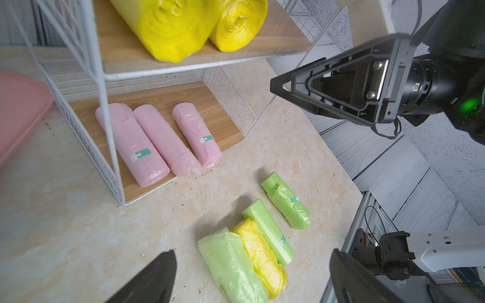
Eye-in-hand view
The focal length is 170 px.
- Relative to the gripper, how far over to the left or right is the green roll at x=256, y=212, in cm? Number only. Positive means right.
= +1.7
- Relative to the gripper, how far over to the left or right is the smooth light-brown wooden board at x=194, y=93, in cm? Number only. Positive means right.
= -13.6
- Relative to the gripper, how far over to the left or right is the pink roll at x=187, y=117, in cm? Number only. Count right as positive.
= -12.0
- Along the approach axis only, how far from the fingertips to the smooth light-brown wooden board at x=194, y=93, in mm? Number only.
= 394
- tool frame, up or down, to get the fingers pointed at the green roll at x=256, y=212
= down
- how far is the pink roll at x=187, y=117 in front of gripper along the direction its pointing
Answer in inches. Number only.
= 10.8
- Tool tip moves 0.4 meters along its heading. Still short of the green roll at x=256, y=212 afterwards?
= No.
